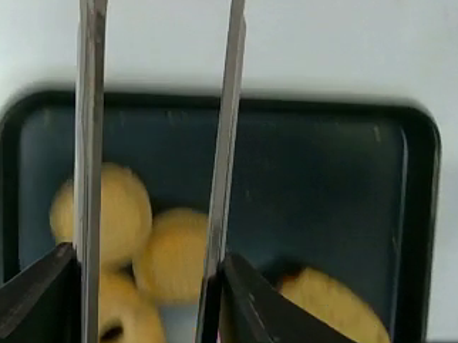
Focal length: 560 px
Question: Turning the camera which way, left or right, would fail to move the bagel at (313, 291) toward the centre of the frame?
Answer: Left

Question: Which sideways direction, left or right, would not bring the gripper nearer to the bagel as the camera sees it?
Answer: Left

